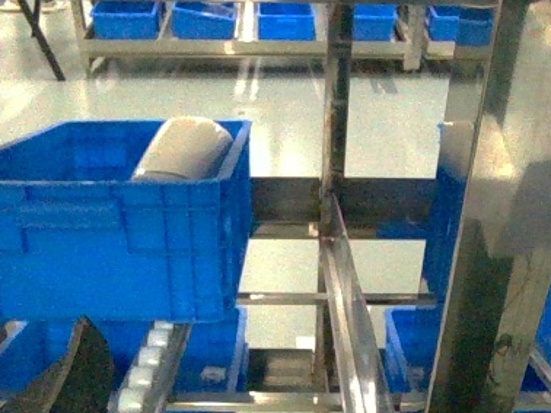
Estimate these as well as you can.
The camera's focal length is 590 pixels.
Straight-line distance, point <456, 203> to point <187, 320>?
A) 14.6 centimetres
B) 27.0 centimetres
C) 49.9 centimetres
C
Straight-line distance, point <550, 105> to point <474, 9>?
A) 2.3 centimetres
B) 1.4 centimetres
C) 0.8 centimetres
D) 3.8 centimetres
D
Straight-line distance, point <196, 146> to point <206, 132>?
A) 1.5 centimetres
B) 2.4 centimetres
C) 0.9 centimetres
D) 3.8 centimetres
D
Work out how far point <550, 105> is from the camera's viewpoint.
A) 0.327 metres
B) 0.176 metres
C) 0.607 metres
B
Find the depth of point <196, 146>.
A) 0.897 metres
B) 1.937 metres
A
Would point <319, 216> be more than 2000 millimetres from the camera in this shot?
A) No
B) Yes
A
